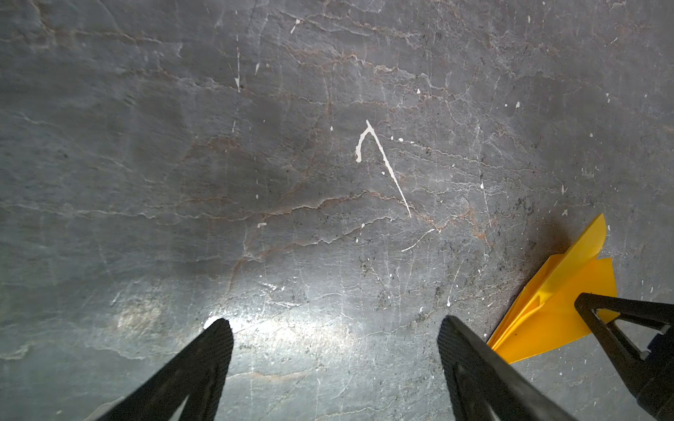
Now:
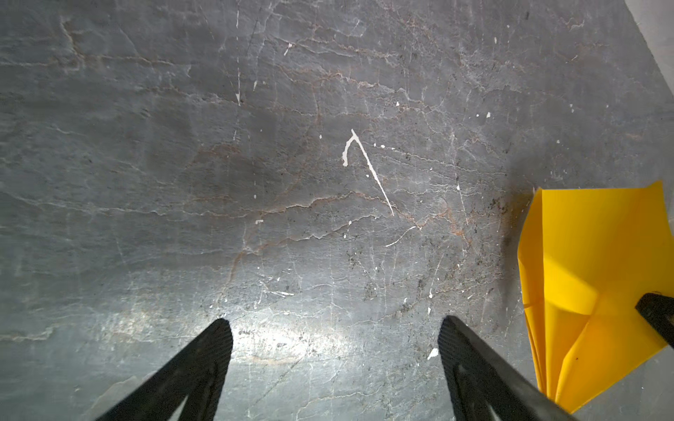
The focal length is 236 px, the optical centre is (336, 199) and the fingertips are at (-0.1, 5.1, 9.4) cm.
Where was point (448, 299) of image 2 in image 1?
[467, 307]
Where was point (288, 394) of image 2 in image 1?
[293, 411]
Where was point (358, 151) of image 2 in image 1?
[374, 145]
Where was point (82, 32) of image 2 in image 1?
[51, 2]
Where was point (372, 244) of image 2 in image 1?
[387, 249]
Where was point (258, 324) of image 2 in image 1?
[261, 338]
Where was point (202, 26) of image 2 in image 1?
out of view
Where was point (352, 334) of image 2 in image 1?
[364, 347]
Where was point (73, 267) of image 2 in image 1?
[49, 278]
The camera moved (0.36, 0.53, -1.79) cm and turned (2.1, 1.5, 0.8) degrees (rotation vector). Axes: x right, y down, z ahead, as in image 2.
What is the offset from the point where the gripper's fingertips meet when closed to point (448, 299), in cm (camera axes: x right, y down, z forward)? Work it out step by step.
Same point in image 1: (467, 307)
Lens distortion: small
Corrected for the turn = (467, 307) rotated by (-2.1, -1.5, -0.8) degrees = (463, 314)
Parallax in x = 463 - 448 = 15 px
Pixels from centre = 463 - 336 = 127 px
Depth = (focal length × move right - pixels from centre × move ahead) / parallax = (236 × 0.36 - 127 × (-1.79)) / 15 = (84.96 - (-227.33)) / 15 = 312.29 / 15 = 20.8 cm
Right of the camera ≈ 9.9 cm
Down from the camera ≈ 8.3 cm
Offset = (right, down, depth) - fingertips = (9.9, 8.3, 20.8) - (-0.1, 5.1, 9.4) = (10.0, 3.2, 11.4) cm
Between the fingers? no
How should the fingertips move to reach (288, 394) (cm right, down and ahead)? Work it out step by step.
Same point in image 1: (293, 411)
Lens distortion: small
Corrected for the turn = (293, 411) rotated by (-2.1, -1.5, -0.8) degrees = (288, 429)
Parallax in y = 429 - 394 = 35 px
Pixels from centre = 429 - 199 = 230 px
Depth = (focal length × move down - pixels from centre × move ahead) / parallax = (236 × 0.53 - 230 × (-1.79)) / 35 = (125.08 - (-411.7)) / 35 = 536.78 / 35 = 15.3 cm
Right of the camera ≈ -3.1 cm
Down from the camera ≈ 11.9 cm
Offset = (right, down, depth) - fingertips = (-3.1, 11.9, 15.3) - (-0.1, 5.1, 9.4) = (-3.0, 6.8, 5.9) cm
Between the fingers? no
